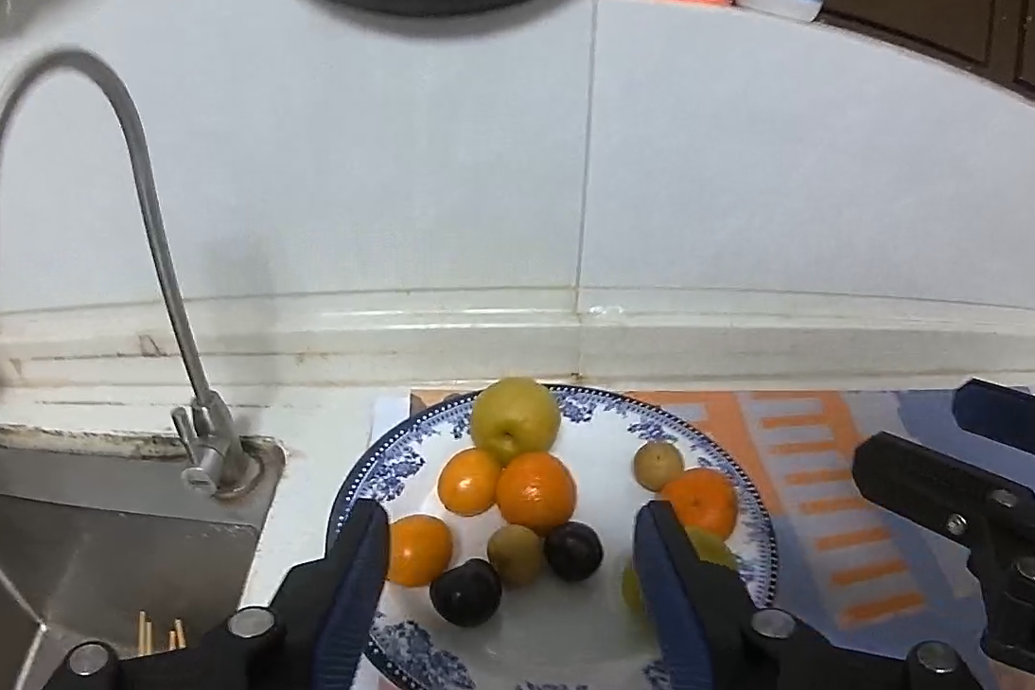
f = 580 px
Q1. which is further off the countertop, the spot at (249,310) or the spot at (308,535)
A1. The spot at (249,310) is higher.

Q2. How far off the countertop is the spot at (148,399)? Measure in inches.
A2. It's 0.0 inches up.

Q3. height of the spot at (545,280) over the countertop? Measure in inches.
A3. Its height is 2.5 inches.

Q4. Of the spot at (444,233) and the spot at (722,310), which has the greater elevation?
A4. The spot at (444,233) is higher.

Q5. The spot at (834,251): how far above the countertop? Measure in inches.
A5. Its height is 3.6 inches.

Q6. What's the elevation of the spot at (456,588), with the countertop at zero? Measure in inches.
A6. It's 1.0 inches up.

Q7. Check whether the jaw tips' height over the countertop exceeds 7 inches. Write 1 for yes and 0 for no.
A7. 0.

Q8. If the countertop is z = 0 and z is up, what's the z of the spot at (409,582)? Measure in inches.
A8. It's 0.6 inches up.

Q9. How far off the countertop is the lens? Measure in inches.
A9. The camera is at 9.0 inches.

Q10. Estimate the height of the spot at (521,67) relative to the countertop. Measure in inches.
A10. Its height is 7.7 inches.

